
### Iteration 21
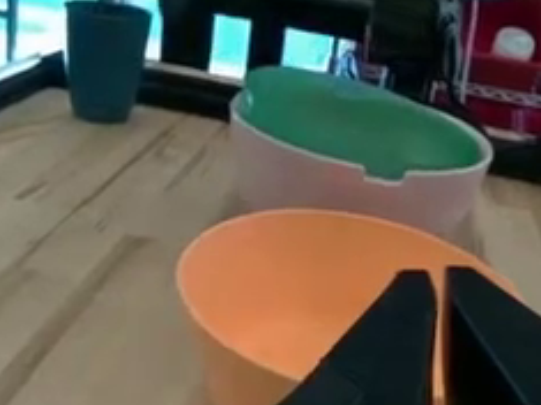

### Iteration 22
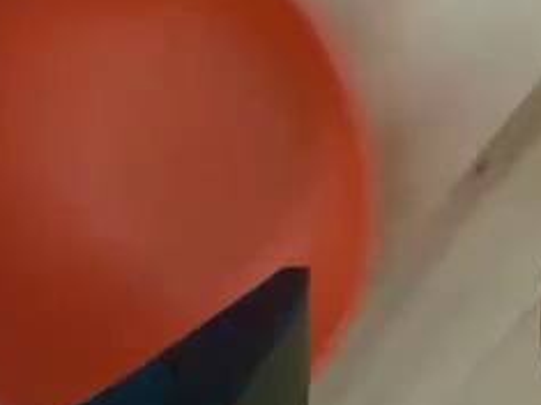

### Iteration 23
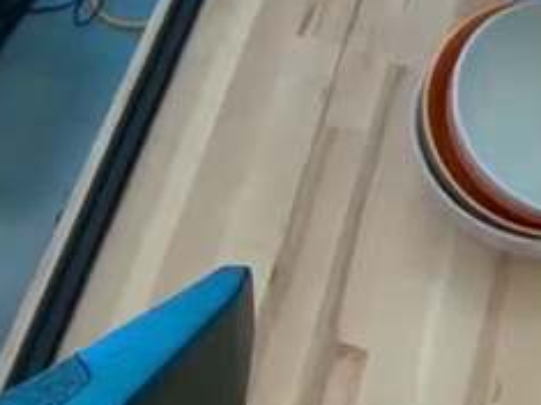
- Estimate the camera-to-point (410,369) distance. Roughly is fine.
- 532 millimeters.
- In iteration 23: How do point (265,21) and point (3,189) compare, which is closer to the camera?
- Point (265,21).
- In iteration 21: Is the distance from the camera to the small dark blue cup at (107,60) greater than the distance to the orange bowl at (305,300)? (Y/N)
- Y.
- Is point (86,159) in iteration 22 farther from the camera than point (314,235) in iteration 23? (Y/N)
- N.
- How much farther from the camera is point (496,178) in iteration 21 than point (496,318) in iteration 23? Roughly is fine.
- 218 millimeters.
